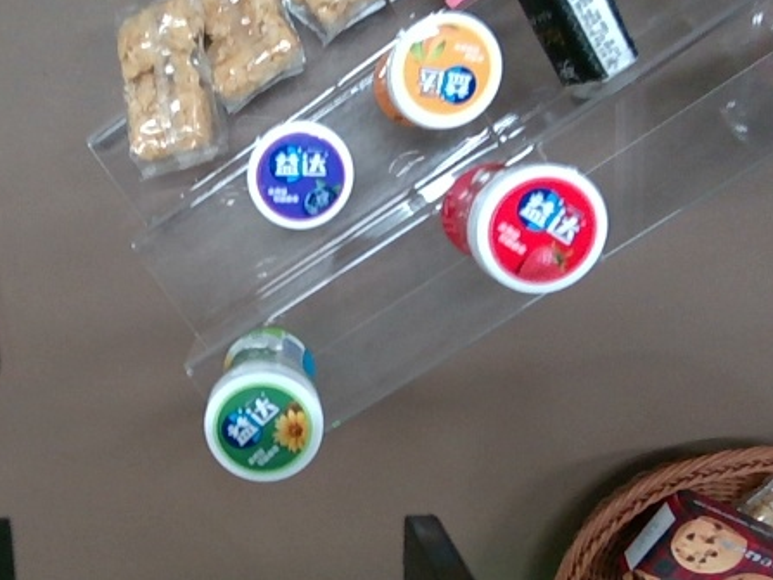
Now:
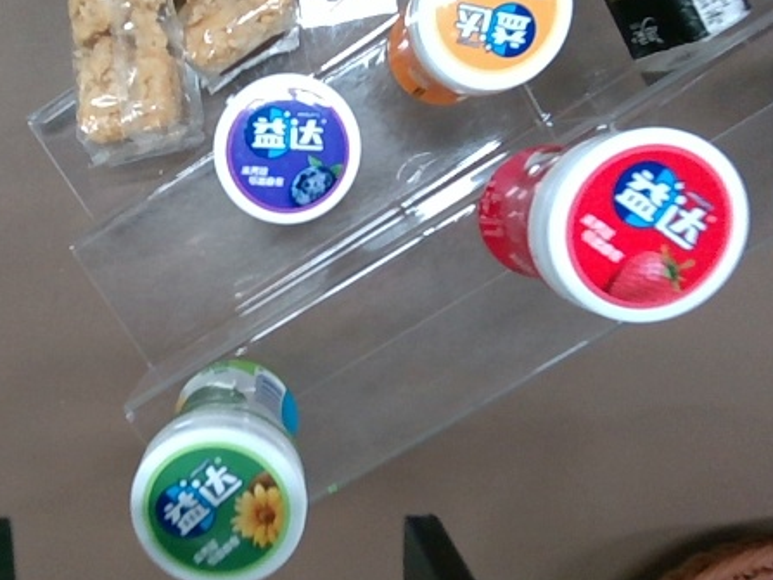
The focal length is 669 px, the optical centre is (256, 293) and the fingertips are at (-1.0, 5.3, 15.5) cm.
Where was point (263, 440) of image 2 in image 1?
[292, 380]
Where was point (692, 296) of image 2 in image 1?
[573, 275]
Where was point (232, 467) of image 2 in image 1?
[272, 398]
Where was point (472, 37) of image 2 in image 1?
[430, 91]
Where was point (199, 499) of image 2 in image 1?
[251, 421]
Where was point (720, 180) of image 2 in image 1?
[587, 199]
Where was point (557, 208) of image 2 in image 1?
[482, 220]
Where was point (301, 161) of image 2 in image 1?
[311, 184]
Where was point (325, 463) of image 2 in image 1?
[336, 401]
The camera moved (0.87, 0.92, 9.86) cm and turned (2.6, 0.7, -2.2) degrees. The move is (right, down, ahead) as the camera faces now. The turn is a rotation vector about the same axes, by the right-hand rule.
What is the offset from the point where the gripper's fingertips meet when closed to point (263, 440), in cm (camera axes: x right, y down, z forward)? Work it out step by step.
Same point in image 1: (292, 380)
Lens distortion: small
Corrected for the turn = (292, 380) rotated by (-2.6, -0.7, 2.2) degrees = (280, 412)
Disparity in y = 412 − 440 = -28 px
Pixels from centre = 412 − 293 = 119 px
Depth = (focal length × move down − pixels from centre × move ahead) ÷ disparity = (669 × 0.92 − 119 × 9.86) ÷ (-28) = (615.48 − 1173.34) ÷ (-28) = -557.86 ÷ (-28) = 19.9 cm
Right of the camera = (x − centre x) × depth ÷ focal length = (263 − 256) × 19.9 ÷ 669 = 0.2 cm
Down from the camera = (y − centre y) × depth ÷ focal length = (440 − 293) × 19.9 ÷ 669 = 4.4 cm
From the fingertips = (right, down, depth) − fingertips = (0.2, 4.4, 19.9) − (-1.0, 5.3, 15.5) = (1.2, -0.9, 4.4) cm
Between the fingers? no
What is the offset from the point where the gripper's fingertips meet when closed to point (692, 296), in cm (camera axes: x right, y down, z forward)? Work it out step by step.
Same point in image 1: (573, 275)
Lens distortion: small
Corrected for the turn = (573, 275) rotated by (-2.6, -0.7, 2.2) degrees = (563, 317)
Disparity in x = 563 − 692 = -129 px
Pixels from centre = 563 − 256 = 307 px
Depth = (focal length × move right − pixels from centre × move ahead) ÷ disparity = (669 × 0.87 − 307 × 9.86) ÷ (-129) = (582.03 − 3027.02) ÷ (-129) = -2444.99 ÷ (-129) = 19.0 cm
Right of the camera = (x − centre x) × depth ÷ focal length = (692 − 256) × 19.0 ÷ 669 = 12.4 cm
Down from the camera = (y − centre y) × depth ÷ focal length = (296 − 293) × 19.0 ÷ 669 = 0.1 cm
From the fingertips = (right, down, depth) − fingertips = (12.4, 0.1, 19.0) − (-1.0, 5.3, 15.5) = (13.4, -5.2, 3.5) cm
Between the fingers? no
